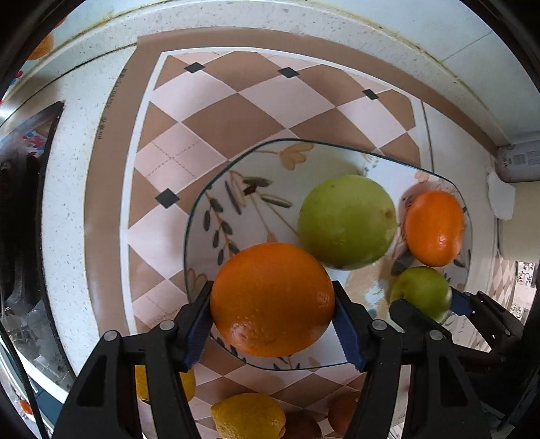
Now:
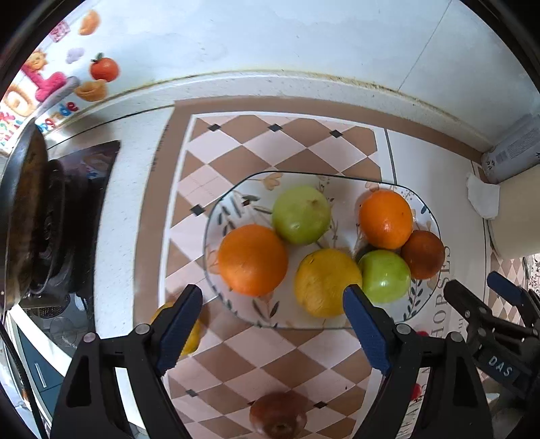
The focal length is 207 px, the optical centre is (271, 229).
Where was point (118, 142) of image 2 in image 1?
[62, 103]
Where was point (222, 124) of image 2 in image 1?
[207, 63]
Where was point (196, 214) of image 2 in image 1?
[166, 206]
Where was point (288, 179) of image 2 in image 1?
[318, 154]
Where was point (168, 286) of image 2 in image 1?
[138, 313]
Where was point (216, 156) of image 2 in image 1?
[196, 109]
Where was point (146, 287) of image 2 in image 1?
[110, 313]
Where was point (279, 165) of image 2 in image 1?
[298, 129]
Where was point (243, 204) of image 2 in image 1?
[245, 193]
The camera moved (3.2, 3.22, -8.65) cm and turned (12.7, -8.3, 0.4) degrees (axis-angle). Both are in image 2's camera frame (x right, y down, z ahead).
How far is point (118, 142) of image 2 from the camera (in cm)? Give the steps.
Same point in image 1: (62, 103)
Lens distortion: too large to triangulate
Depth ~ 25.4 cm
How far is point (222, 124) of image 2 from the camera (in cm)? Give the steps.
Same point in image 1: (207, 63)
Lens distortion: too large to triangulate
Depth ~ 25.5 cm
